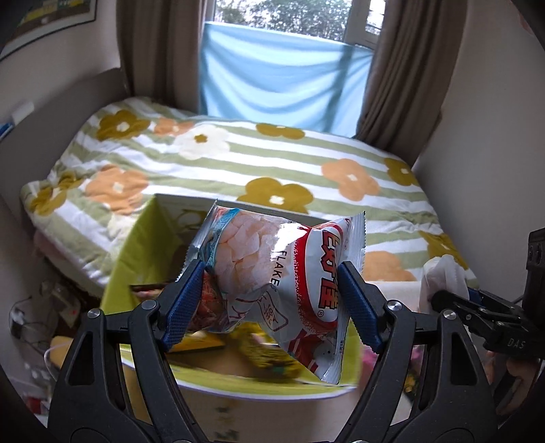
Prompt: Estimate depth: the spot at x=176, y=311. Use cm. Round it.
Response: It's about 7cm away.

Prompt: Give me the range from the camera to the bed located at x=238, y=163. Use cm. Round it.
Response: Maybe 85cm.

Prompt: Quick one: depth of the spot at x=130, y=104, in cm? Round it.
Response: The spot at x=130, y=104 sits about 90cm away.

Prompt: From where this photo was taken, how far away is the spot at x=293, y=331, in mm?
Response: Maybe 96mm.

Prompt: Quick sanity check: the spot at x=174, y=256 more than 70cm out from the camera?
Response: no

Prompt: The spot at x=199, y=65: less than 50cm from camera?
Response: no

